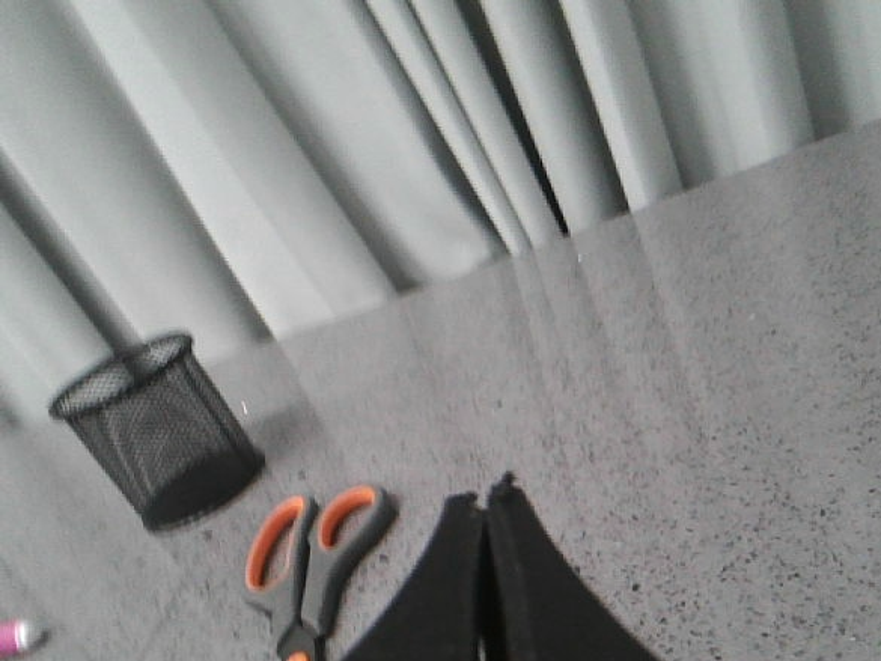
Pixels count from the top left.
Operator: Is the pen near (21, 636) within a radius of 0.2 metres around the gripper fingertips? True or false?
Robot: False.
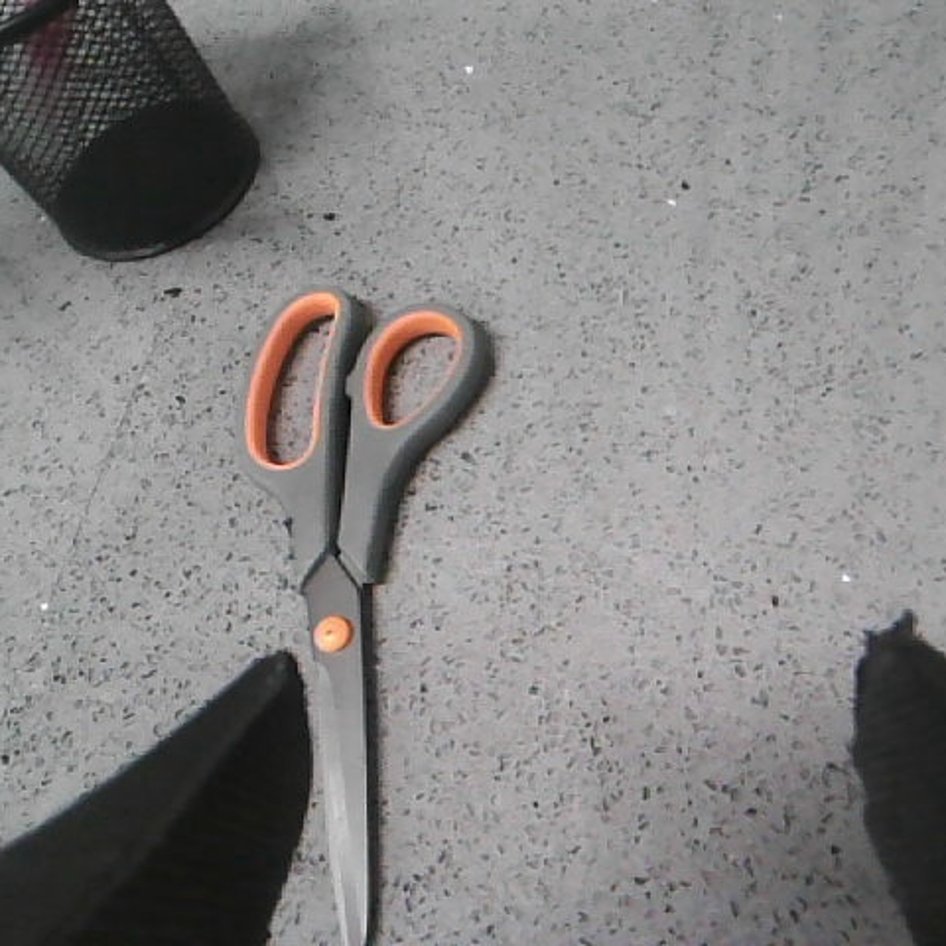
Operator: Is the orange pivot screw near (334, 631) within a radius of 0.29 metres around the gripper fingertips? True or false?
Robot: True.
